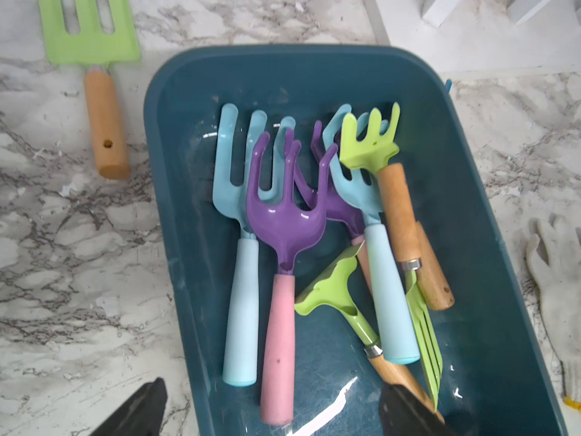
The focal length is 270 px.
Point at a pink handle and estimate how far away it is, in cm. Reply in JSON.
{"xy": [277, 397], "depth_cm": 18.9}
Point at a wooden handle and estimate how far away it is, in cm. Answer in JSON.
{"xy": [105, 113], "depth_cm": 20.1}
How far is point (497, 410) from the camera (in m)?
0.230
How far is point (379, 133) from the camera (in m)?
0.255
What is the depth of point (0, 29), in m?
0.213
